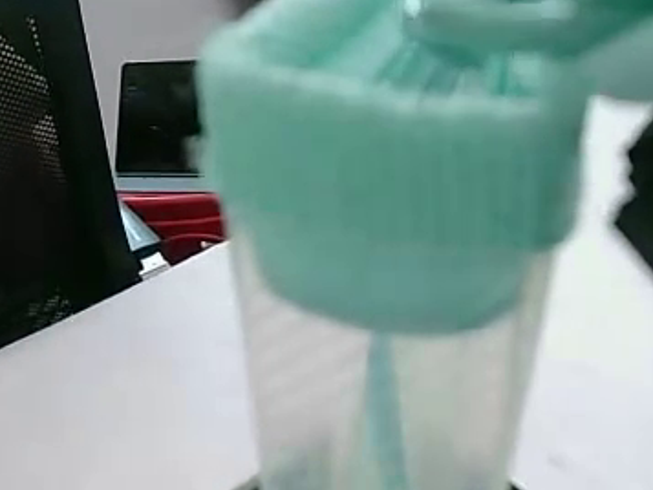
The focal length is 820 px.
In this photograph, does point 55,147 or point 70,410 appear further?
point 55,147

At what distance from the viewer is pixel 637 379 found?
375 mm

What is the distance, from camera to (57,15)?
582 mm

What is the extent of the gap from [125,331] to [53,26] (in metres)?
0.229

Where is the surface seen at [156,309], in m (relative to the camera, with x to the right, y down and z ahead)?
(-0.101, 0.039, 0.502)

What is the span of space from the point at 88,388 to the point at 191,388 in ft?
0.188

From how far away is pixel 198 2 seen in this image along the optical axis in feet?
7.903

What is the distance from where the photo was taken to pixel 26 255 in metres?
0.666

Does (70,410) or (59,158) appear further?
(59,158)

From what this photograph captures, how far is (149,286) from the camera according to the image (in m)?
0.528

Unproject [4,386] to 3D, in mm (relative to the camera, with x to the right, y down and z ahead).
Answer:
(-172, 77, 458)

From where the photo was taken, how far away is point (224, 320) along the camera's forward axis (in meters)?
0.477

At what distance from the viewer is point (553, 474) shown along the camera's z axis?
332 mm

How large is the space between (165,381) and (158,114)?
1183 millimetres

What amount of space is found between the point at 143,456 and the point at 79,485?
0.030 metres

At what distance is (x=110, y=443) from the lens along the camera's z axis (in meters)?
0.399
